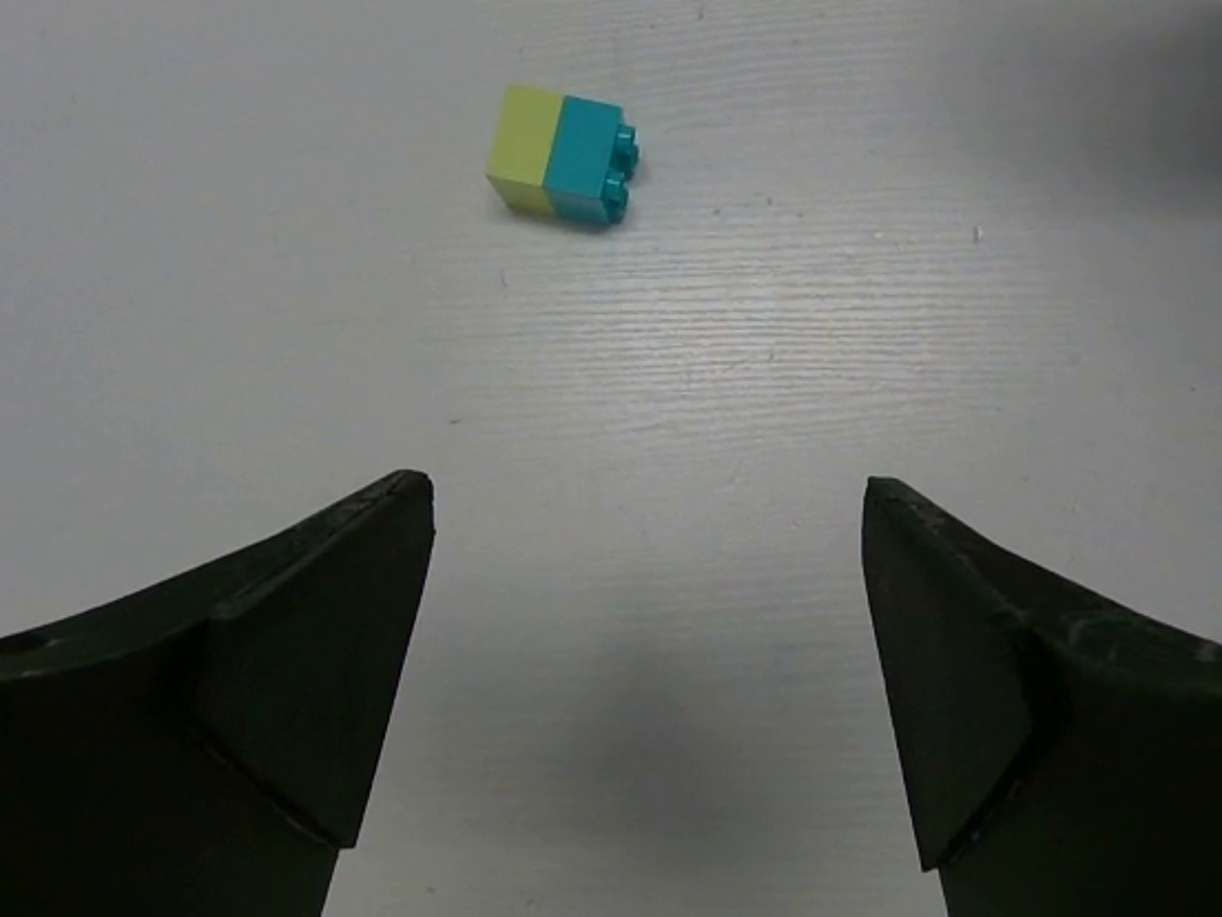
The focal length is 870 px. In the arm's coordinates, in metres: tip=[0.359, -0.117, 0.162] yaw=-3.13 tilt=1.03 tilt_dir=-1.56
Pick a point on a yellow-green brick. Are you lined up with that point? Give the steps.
Yellow-green brick: at (530, 109)
Going straight down, the gripper lands at: (660, 507)
Gap right in the picture ≈ -0.043 m
Gap up in the picture ≈ 0.127 m
Picture right, in the arm's axes = (cos(yaw), sin(yaw)) = (cos(-3.13), sin(-3.13)) = (-1.000, -0.012)
Picture up, in the arm's axes = (-sin(yaw), cos(yaw)) = (0.012, -1.000)
Move = gap right · picture right + gap up · picture up = -0.043 · (-1.000, -0.012) + 0.127 · (0.012, -1.000) = (0.045, -0.126) m
New position = tip + move = (0.359, -0.117) + (0.045, -0.126) = (0.404, -0.243) m
Length of the move = √(0.045² + (-0.126)²) = 0.134 m
Lined up (within 0.02 m)? 0.134 ≥ 0.02, so no
